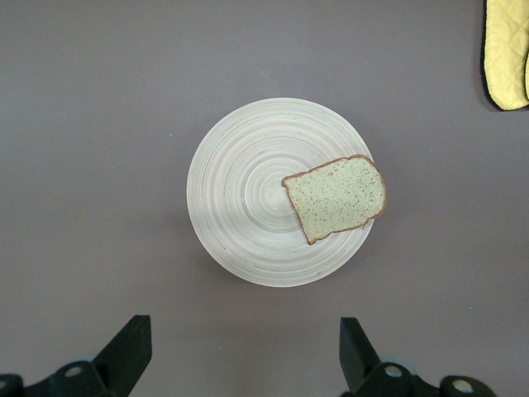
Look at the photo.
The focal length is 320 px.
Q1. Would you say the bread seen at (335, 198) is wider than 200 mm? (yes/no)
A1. No

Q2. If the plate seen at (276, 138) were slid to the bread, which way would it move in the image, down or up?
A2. down

